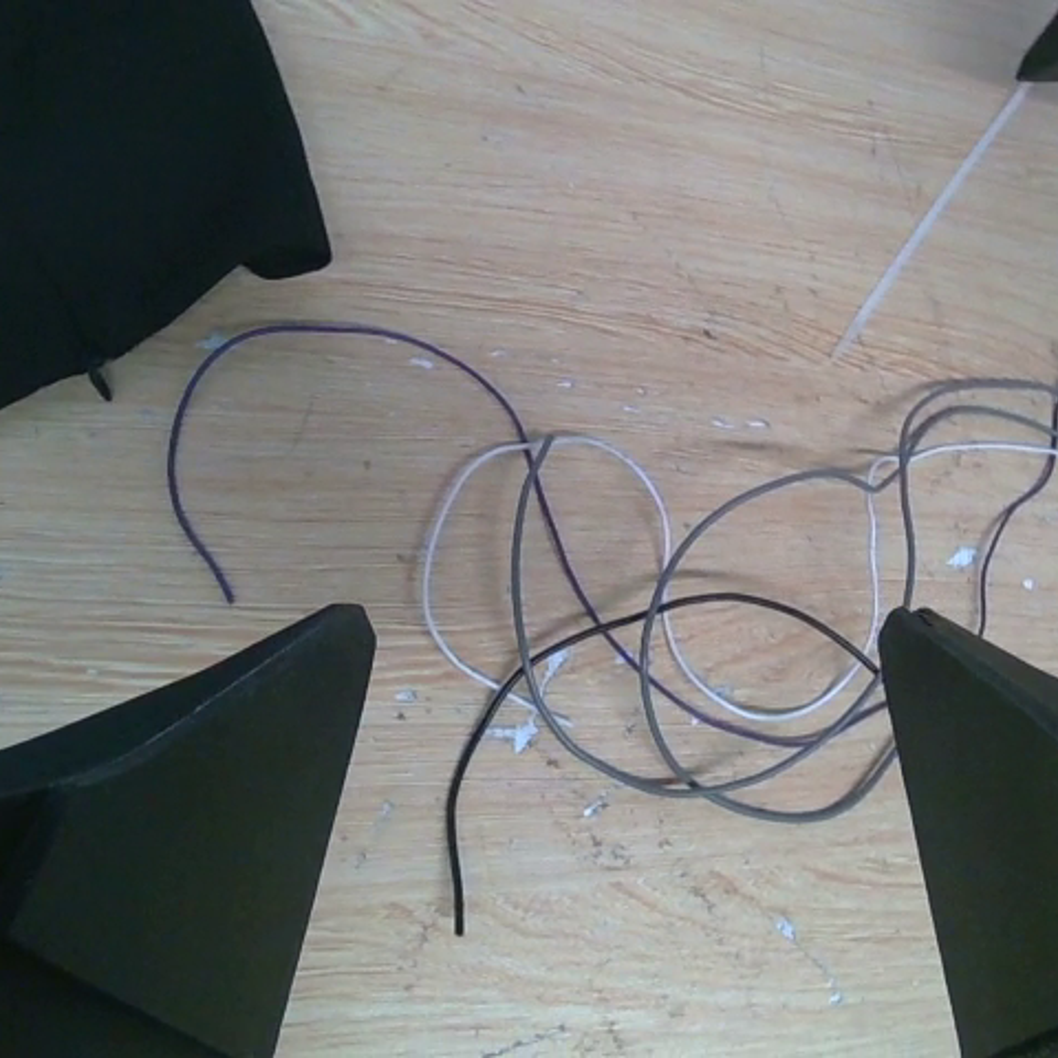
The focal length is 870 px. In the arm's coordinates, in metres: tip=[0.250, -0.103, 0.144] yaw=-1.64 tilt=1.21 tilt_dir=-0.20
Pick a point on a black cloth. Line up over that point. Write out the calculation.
Black cloth: pixel (113, 155)
Where the gripper would land: (456, 713)
Error right in the picture: about -0.117 m
Error up in the picture: about 0.156 m
Picture right, in the arm's axes = (cos(yaw), sin(yaw)) = (cos(-1.64), sin(-1.64)) = (-0.069, -0.998)
Picture up, in the arm's axes = (-sin(yaw), cos(yaw)) = (0.998, -0.069)
Move = error right * picture right + error up * picture up = -0.117 * (-0.069, -0.998) + 0.156 * (0.998, -0.069) = (0.164, 0.106) m
New position = tip + move = (0.250, -0.103) + (0.164, 0.106) = (0.414, 0.003) m
Length of the move = sqrt(0.164^2 + 0.106^2) = 0.195 m
Already lined up (within 0.02 m)? 0.195 >= 0.02, so no
